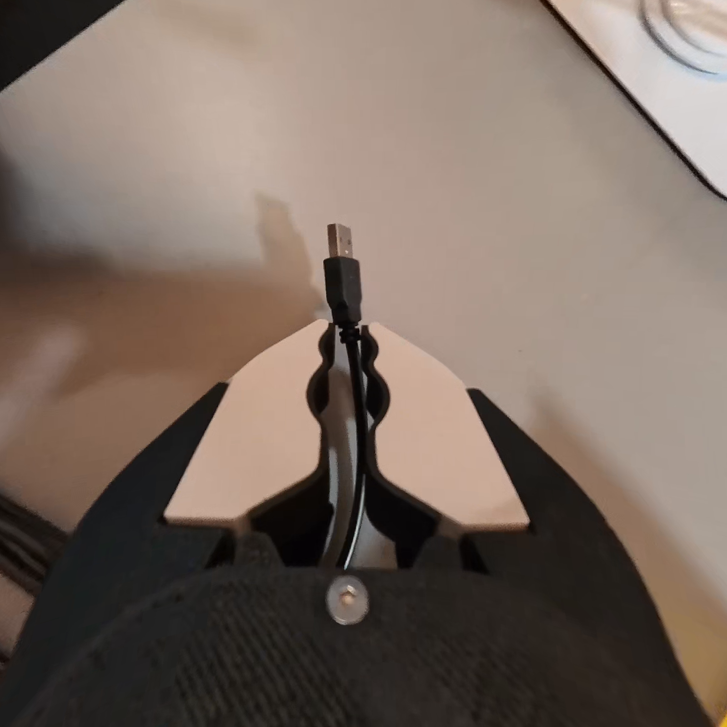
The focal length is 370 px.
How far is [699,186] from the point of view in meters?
0.216

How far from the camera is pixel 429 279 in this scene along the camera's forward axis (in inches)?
6.97

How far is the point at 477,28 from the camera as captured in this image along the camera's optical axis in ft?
0.686

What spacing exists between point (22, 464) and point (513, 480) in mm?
169

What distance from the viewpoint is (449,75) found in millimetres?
200

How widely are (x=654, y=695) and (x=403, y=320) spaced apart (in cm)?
13.8

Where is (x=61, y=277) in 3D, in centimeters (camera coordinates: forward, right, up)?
(14.7, -12.7, 3.7)

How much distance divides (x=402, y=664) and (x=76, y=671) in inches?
1.53

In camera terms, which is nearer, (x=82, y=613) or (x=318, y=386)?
(x=82, y=613)

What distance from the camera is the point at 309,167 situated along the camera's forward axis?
175 millimetres

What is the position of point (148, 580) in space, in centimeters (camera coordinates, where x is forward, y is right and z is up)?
(5.6, -3.3, -3.3)

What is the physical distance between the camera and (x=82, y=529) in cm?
6.2

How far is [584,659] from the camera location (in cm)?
4.8

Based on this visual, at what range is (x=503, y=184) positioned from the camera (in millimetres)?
194

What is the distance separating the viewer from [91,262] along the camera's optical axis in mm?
150

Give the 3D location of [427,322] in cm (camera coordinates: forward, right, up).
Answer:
(17.3, 3.0, 2.0)

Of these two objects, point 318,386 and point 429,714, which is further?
point 318,386

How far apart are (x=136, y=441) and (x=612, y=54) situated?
33.3 centimetres

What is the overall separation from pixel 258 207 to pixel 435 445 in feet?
0.466

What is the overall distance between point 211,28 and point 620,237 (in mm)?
243
